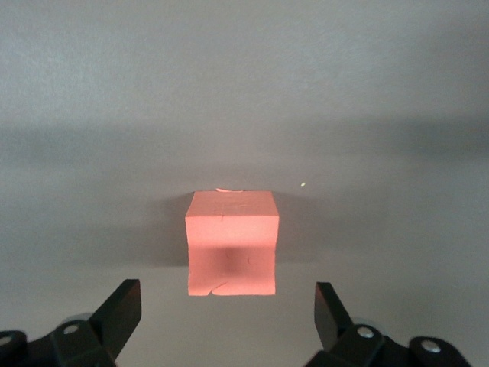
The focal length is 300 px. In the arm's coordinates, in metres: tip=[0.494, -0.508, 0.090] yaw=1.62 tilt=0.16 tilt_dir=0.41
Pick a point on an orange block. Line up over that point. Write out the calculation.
Orange block: pixel (231, 241)
Where the gripper would land: (228, 267)
Offset right in the picture ≈ 0.002 m
Offset up in the picture ≈ 0.020 m
Picture right, in the arm's axes = (cos(yaw), sin(yaw)) = (cos(1.62), sin(1.62)) = (-0.049, 0.999)
Picture up, in the arm's axes = (-sin(yaw), cos(yaw)) = (-0.999, -0.049)
Move = offset right * picture right + offset up * picture up = 0.002 * (-0.049, 0.999) + 0.020 * (-0.999, -0.049) = (-0.020, 0.001) m
New position = tip + move = (0.494, -0.508) + (-0.020, 0.001) = (0.474, -0.507) m
Distance to move = sqrt((-0.020)^2 + 0.001^2) = 0.02002 m
Lined up to begin with (within 0.02 m)? 0.02002 >= 0.02, so no
